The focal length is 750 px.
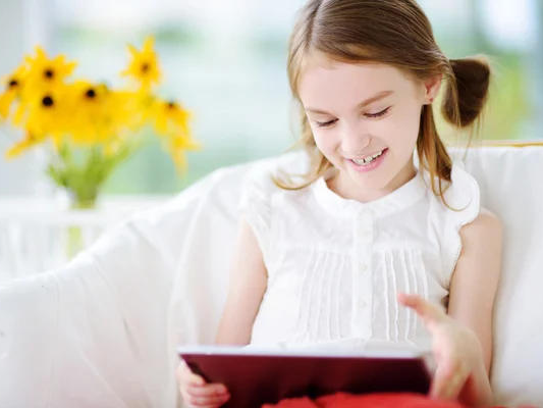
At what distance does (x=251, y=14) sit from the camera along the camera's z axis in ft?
10.2

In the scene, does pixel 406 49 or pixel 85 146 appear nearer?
pixel 406 49

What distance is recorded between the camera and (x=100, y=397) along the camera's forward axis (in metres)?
1.13

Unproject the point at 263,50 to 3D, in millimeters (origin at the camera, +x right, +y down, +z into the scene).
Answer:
(-34, -635, 3115)

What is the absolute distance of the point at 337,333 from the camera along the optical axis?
3.70 ft

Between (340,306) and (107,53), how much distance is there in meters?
2.17

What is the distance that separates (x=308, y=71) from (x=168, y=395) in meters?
0.58

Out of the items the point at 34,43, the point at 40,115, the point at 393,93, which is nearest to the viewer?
the point at 393,93

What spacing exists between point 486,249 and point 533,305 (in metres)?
0.12

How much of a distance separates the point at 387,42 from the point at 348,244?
1.05ft

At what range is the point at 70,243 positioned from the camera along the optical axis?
1.85 m

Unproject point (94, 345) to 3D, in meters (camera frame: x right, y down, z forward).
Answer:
(-0.27, 0.22, 1.16)

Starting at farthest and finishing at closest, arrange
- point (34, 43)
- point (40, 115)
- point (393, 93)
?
point (34, 43), point (40, 115), point (393, 93)

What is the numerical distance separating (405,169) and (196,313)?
1.42ft

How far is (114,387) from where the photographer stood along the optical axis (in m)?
1.18

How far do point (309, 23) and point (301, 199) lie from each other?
306 millimetres

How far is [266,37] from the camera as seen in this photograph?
3115mm

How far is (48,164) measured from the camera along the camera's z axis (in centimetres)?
188

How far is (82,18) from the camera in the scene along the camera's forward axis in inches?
119

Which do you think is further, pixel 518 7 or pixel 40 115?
pixel 518 7

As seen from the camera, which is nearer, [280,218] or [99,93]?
[280,218]

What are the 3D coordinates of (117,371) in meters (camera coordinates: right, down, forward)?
(-0.24, 0.27, 1.19)

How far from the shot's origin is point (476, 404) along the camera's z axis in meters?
1.02
